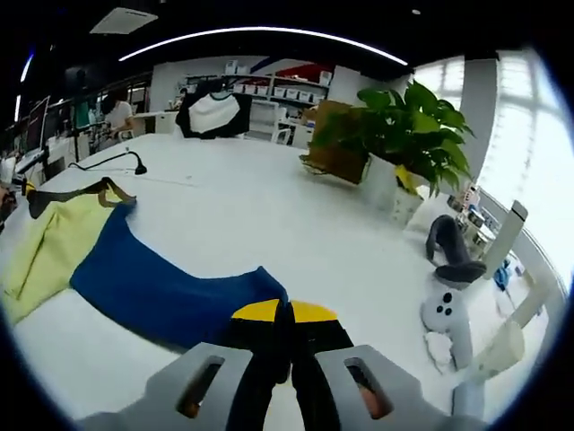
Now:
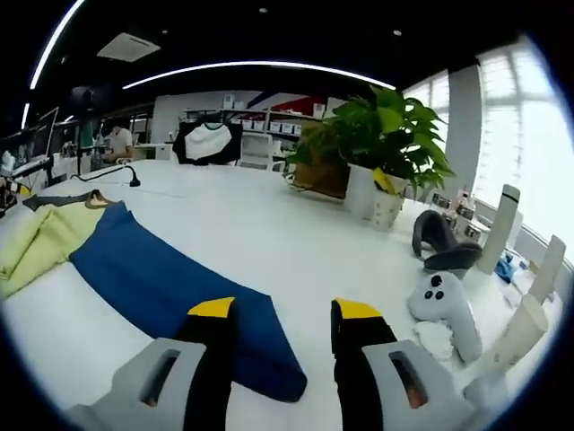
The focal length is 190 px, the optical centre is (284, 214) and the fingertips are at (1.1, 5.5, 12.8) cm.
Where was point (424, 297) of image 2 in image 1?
[436, 311]
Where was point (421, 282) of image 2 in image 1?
[433, 291]
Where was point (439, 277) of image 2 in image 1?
[450, 295]
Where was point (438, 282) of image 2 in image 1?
[448, 298]
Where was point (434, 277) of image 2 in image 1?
[446, 293]
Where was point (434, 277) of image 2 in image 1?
[446, 294]
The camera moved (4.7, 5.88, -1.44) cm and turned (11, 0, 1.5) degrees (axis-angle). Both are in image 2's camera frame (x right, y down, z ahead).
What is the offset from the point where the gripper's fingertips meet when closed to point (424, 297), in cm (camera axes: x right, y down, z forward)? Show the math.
Same point in image 1: (436, 311)
Lens distortion: too large to triangulate
Depth ≈ 15.4 cm
Right of the camera ≈ 15.7 cm
Down from the camera ≈ 9.3 cm
Offset = (right, down, depth) - fingertips = (15.7, 9.3, 15.4) - (1.1, 5.5, 12.8) = (14.6, 3.8, 2.6) cm
Would the fingertips close on that exact spot? no
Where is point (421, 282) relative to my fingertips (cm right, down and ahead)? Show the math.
Same point in image 1: (433, 291)
Lens distortion: too large to triangulate
Depth ≈ 18.1 cm
Right of the camera ≈ 17.1 cm
Down from the camera ≈ 8.5 cm
Offset = (right, down, depth) - fingertips = (17.1, 8.5, 18.1) - (1.1, 5.5, 12.8) = (16.0, 3.0, 5.3) cm
Would the fingertips close on that exact spot? no
